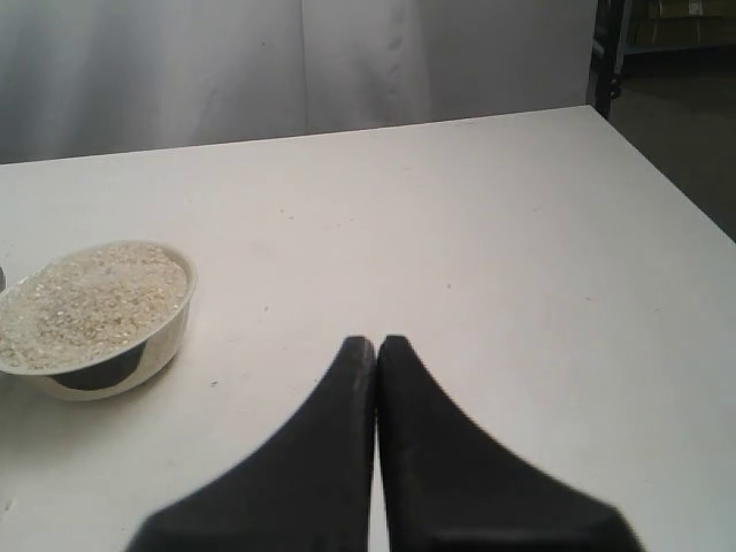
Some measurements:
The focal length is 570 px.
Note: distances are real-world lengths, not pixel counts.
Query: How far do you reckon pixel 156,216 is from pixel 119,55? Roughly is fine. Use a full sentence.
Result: Pixel 119,55 lies at a distance from pixel 156,216 of about 40cm.
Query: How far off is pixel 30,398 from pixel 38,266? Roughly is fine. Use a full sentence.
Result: The estimated distance from pixel 30,398 to pixel 38,266 is 16cm.
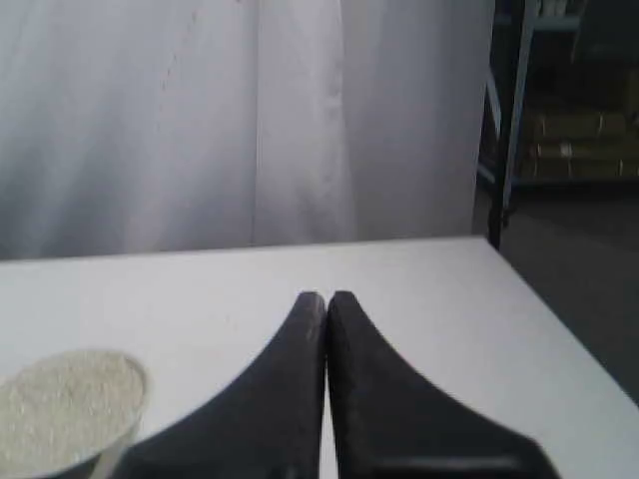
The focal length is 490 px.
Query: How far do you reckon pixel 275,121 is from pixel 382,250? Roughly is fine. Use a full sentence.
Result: Pixel 382,250 lies at a distance from pixel 275,121 of about 29cm.
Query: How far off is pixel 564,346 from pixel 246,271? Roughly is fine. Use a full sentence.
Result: The estimated distance from pixel 564,346 to pixel 246,271 is 37cm.
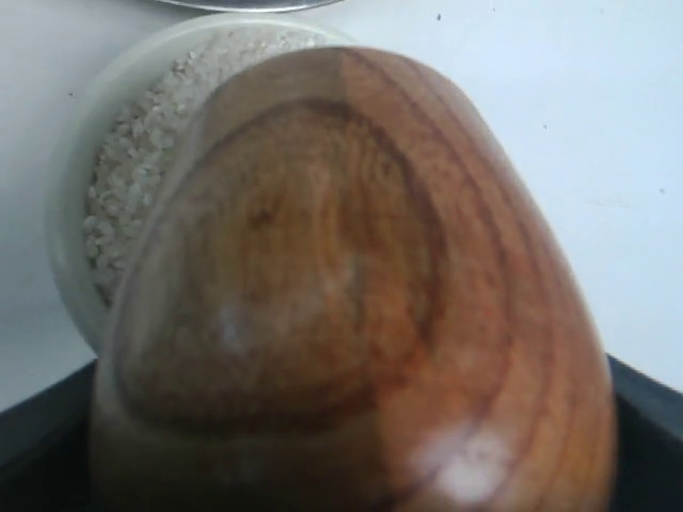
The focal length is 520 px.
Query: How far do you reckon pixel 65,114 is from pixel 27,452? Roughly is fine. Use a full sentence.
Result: Pixel 27,452 lies at a distance from pixel 65,114 of about 15cm.
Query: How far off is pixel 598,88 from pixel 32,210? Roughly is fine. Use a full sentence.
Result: The estimated distance from pixel 598,88 to pixel 32,210 is 26cm.
